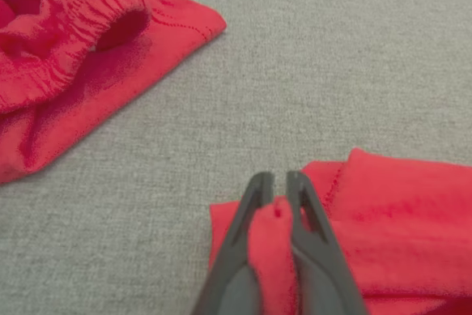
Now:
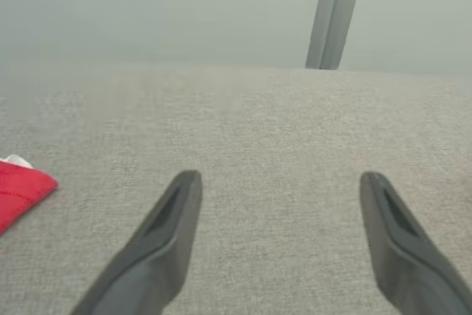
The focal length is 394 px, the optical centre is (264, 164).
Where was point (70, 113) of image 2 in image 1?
out of view
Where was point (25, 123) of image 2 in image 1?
out of view
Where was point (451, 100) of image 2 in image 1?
out of view
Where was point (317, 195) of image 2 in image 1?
out of view
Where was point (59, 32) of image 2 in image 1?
out of view
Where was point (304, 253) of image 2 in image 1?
out of view
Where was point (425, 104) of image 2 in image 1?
out of view
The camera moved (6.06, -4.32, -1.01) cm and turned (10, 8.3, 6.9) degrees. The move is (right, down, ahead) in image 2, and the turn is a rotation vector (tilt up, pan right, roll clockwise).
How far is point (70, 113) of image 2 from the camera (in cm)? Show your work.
In image 1: out of view, so can't triangulate
Depth ≈ 29.4 cm
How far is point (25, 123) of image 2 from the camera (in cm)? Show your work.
In image 1: out of view, so can't triangulate
Depth ≈ 27.7 cm
